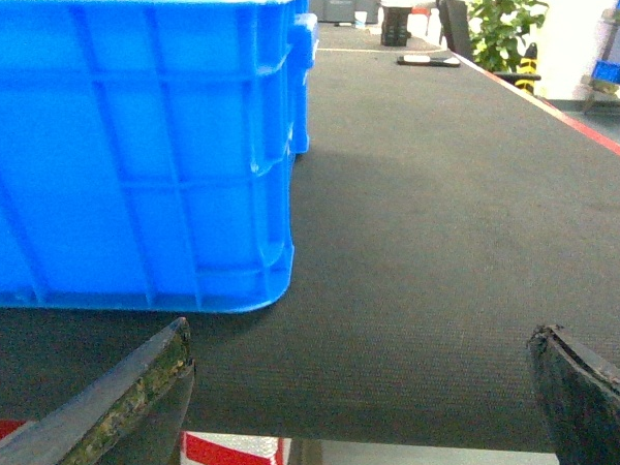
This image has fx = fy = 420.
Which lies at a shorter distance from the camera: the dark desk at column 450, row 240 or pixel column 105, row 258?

pixel column 105, row 258

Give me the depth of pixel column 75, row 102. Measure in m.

0.187 m

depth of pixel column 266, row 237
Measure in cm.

24.6 cm

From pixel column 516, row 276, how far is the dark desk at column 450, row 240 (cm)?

5.9 cm

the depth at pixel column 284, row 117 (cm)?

23.5 cm

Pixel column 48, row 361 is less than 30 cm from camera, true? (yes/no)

yes

